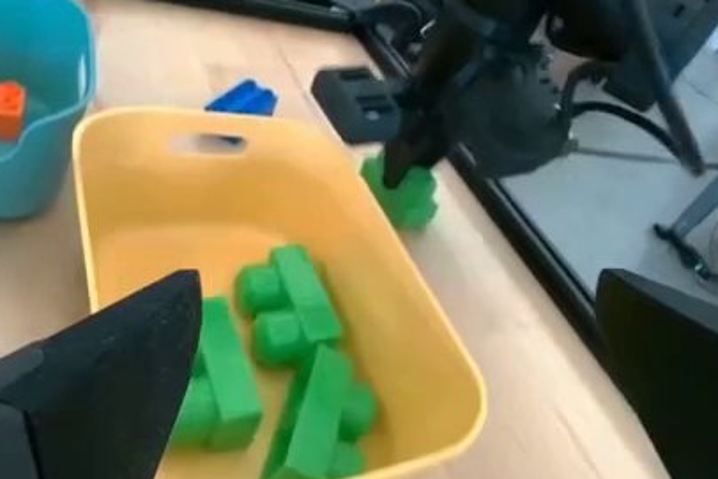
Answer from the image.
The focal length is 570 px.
State the distance between the gripper fingertips and the green block at (405, 202). Answer: 29.6 cm
Could you estimate how far the blue block at (248, 99) is from the fingertips of the gripper? Answer: 35.3 cm
Determine the lateral and vertical displacement of the end effector required to align it with the small green brick at (299, 467) in the gripper frame. Answer: Left 2.8 cm / down 12.1 cm
I need the approach-axis distance from the fingertips to the small green brick at (299, 467). Answer: 7.2 cm
